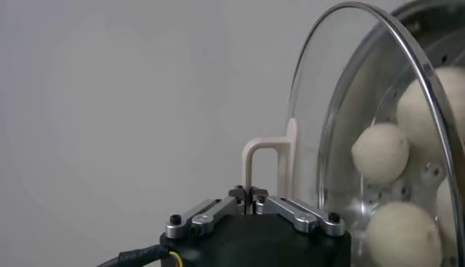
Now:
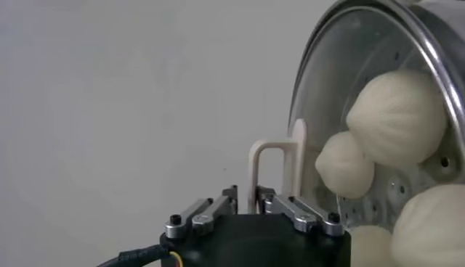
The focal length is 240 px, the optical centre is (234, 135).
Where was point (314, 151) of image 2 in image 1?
[349, 140]
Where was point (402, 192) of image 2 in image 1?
[436, 173]
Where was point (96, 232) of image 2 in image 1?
[119, 200]
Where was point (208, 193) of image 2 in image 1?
[231, 176]
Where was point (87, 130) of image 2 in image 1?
[126, 101]
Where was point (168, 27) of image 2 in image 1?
[218, 17]
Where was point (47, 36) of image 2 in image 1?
[104, 10]
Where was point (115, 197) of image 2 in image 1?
[142, 168]
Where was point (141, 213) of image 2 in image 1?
[164, 187]
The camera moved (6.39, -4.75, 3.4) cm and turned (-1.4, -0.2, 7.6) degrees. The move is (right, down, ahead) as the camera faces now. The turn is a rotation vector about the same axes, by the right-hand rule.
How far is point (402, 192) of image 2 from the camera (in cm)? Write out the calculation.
In image 1: (436, 173)
Lens distortion: small
Corrected for the turn = (436, 173) rotated by (1.4, 0.2, -7.6) degrees = (440, 140)
Parallax in y = 140 - 192 = -52 px
Pixels from centre = 140 - 135 = 5 px
Depth = (focal length * move down - pixels from centre * move ahead) / parallax = (240 * (-4.75) - 5 * 3.4) / (-52) = (-1140 - 17) / (-52) = -1157 / (-52) = 22.2 cm
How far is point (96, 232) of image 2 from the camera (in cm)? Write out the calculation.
In image 1: (119, 200)
Lens distortion: small
Corrected for the turn = (119, 200) rotated by (1.4, 0.2, -7.6) degrees = (130, 208)
Parallax in x = 130 - 96 = 34 px
Pixels from centre = 130 - 234 = -104 px
Depth = (focal length * move right - pixels from centre * move ahead) / parallax = (240 * 6.39 - (-104) * 3.4) / 34 = (1533.6 - (-353.6)) / 34 = 1887.2 / 34 = 55.5 cm
